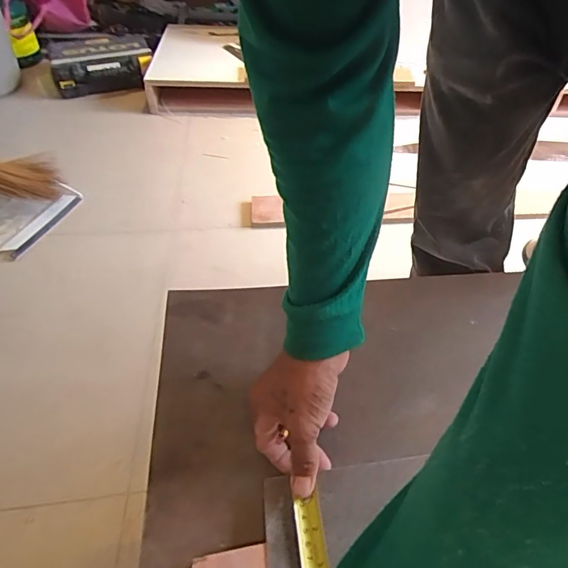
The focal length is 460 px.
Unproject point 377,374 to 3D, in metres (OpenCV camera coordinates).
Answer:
(0.110, 0.099, 0.526)

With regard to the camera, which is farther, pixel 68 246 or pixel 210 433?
pixel 68 246

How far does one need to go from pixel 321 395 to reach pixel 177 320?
0.727 feet

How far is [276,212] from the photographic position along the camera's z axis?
116.3 cm

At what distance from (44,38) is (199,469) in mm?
1746

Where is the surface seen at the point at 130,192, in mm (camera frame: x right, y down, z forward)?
(-403, -255, 1271)

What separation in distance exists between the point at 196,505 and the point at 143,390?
0.456 m

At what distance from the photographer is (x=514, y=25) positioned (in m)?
0.369

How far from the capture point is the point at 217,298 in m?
0.585

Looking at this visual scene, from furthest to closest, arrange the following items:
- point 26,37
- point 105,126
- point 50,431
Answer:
point 26,37 → point 105,126 → point 50,431

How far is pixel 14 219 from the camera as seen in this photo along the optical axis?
1181mm

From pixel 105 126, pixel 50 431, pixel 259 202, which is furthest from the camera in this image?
pixel 105 126

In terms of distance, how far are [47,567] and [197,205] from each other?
77.4 centimetres

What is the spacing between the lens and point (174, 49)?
152.2cm

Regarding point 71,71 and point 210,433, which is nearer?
point 210,433

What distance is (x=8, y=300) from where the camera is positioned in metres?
1.046

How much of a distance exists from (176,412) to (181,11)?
181.9 cm

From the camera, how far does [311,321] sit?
391 millimetres

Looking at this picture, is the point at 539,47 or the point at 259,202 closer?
the point at 539,47

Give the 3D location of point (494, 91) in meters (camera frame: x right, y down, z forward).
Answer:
(0.210, -0.192, 0.413)

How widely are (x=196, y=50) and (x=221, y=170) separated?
557 mm

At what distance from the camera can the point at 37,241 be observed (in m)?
1.141

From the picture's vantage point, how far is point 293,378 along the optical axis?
41.9cm
